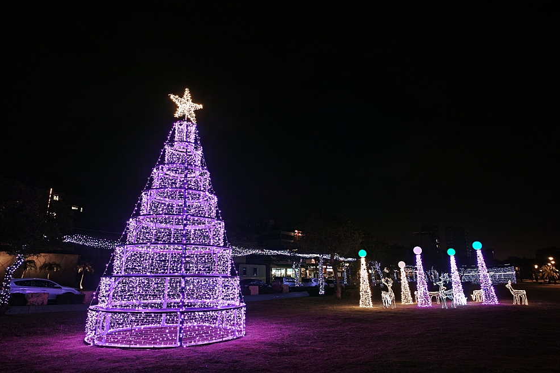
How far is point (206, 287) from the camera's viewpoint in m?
9.96

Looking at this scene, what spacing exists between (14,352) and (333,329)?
27.3 feet

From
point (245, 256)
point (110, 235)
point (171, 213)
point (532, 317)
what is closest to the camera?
point (171, 213)

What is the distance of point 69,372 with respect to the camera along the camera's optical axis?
5.76 metres

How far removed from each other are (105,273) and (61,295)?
13208 millimetres

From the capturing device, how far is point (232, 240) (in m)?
33.5

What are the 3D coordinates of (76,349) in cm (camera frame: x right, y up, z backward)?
(-470, -378, -755)

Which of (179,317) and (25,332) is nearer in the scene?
(179,317)

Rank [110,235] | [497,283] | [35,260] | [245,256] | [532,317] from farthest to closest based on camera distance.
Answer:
[497,283] > [245,256] > [110,235] > [35,260] > [532,317]

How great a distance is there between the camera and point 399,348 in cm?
740

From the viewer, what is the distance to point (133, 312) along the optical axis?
784cm

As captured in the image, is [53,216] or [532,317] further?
[53,216]

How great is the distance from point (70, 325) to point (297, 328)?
806 cm

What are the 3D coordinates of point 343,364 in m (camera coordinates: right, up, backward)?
(1.20, -3.38, -6.15)

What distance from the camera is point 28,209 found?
13.8 m

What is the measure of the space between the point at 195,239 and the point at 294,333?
165 inches

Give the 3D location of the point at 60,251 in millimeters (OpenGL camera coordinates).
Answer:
(-19530, -5811, -29079)

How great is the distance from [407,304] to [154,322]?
14711 millimetres

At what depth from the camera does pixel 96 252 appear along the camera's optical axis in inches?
1275

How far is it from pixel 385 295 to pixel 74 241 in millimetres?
21298

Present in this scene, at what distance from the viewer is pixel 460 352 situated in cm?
689

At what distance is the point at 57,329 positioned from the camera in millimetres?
10566

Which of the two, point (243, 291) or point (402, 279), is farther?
point (243, 291)
